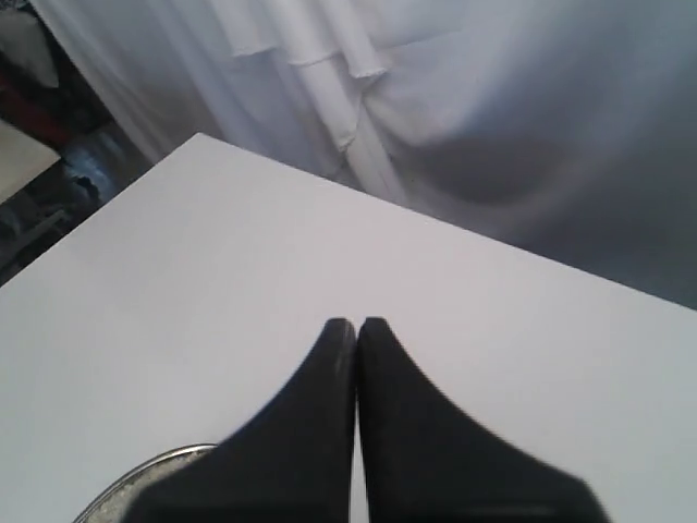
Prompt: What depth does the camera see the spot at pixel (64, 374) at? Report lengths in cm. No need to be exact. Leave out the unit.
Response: 63

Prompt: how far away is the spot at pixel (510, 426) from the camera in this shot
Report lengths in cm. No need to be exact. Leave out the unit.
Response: 37

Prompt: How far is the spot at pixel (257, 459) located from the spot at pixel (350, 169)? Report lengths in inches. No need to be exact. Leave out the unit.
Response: 38

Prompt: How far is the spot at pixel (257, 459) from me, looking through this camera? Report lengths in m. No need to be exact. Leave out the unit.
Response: 0.07

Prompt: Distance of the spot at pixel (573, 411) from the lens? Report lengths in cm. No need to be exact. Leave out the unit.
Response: 36

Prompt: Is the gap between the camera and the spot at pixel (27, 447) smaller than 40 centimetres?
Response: nope

